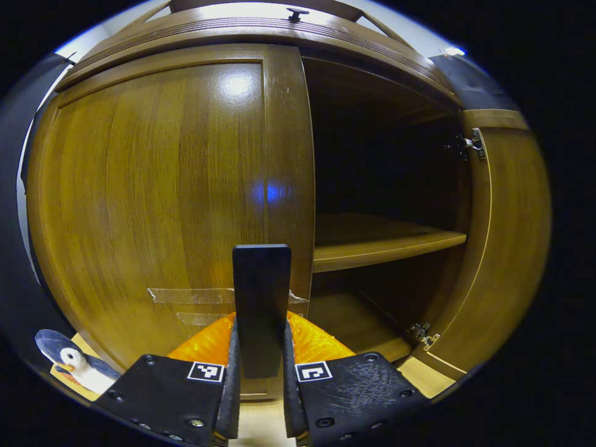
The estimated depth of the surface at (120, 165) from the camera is 9.0 centimetres.
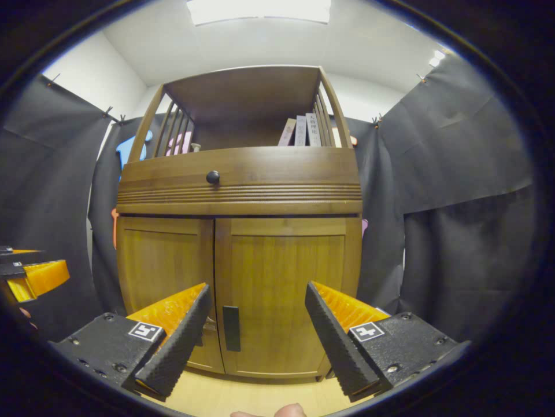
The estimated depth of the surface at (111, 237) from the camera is 66.5 centimetres.
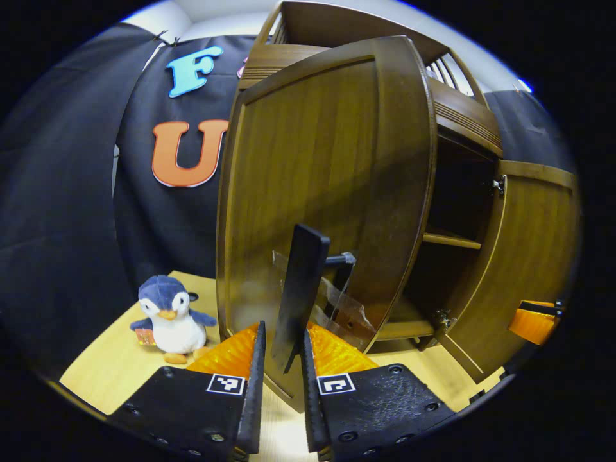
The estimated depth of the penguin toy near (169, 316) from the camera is 26.5 centimetres.
